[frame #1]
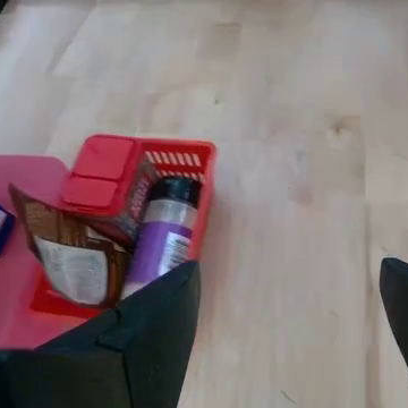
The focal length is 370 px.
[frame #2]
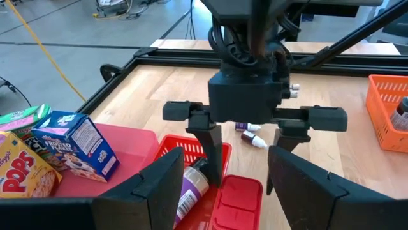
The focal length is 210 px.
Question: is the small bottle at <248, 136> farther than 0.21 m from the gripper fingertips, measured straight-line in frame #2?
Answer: Yep

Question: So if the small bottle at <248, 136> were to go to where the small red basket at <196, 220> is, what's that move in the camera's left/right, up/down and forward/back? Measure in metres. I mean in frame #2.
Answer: left 0.092, down 0.110, back 0.083

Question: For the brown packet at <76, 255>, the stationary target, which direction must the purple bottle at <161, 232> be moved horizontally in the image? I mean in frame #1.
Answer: left

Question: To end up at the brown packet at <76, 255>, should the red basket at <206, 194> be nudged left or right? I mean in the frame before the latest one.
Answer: left

